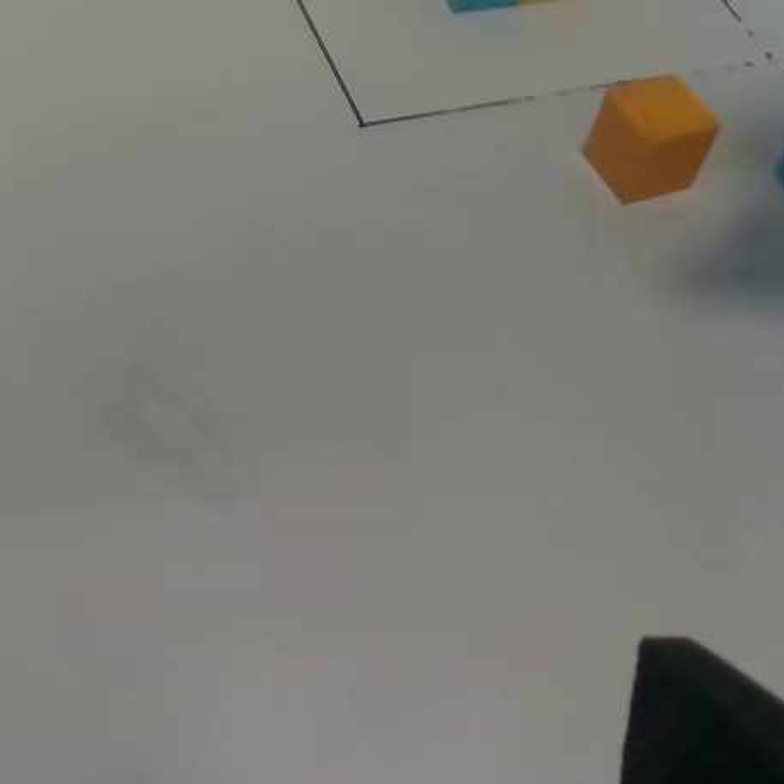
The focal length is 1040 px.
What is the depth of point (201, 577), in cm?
37.7
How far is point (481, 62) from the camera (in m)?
0.55
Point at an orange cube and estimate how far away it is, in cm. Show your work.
Location: (652, 139)
Edges: (606, 92), (691, 184)
Apparent size = √((691 − 606)² + (184 − 92)²) = 125 px
Actual size ≈ 6.1 cm
Distance = focal length × actual size ÷ apparent size = 1040 × 6.1 ÷ 125 = 50.8 cm
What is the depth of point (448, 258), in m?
0.47
